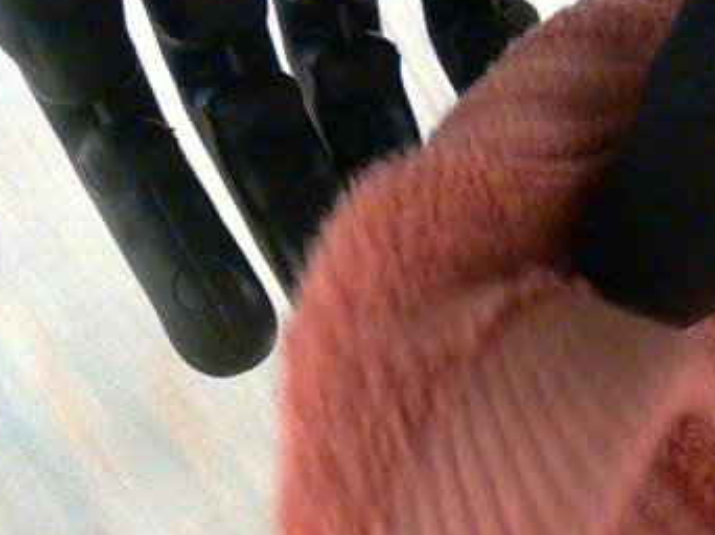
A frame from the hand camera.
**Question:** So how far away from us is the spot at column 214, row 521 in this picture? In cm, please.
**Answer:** Around 48.5 centimetres.

